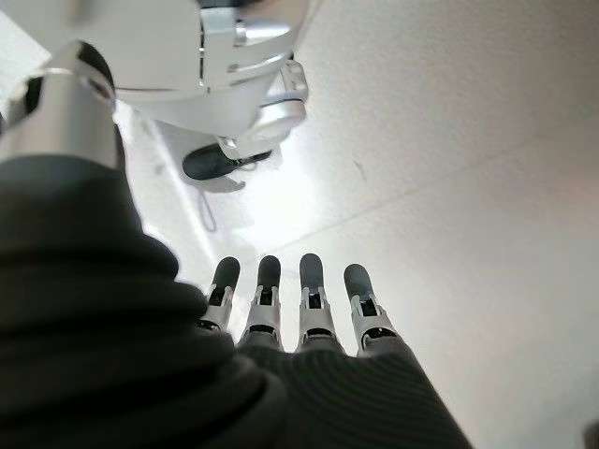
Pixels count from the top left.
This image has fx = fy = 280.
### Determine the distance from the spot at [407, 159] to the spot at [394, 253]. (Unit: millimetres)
196 mm

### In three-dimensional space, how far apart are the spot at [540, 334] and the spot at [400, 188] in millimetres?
473 mm

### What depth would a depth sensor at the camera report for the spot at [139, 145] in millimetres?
506 mm

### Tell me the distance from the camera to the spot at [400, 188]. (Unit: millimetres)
570 mm

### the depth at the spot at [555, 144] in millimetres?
586 mm

